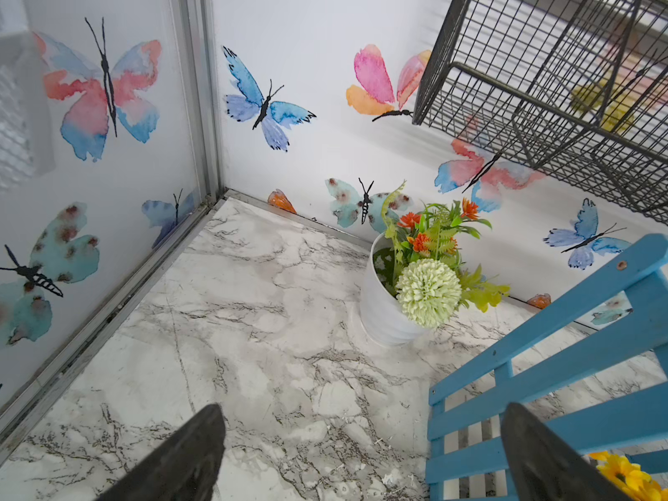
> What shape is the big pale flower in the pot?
Round, like a pom-pom
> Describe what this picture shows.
A potted arrangement of flowers stands on a marble-patterned surface near a blue slatted object and a wire basket, with colourful butterflies on the white walls.
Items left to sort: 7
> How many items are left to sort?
There are 7 items left to sort.
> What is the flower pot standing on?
A marble-patterned surface
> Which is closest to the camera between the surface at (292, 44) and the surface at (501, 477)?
The surface at (501, 477).
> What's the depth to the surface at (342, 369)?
36.4 cm.
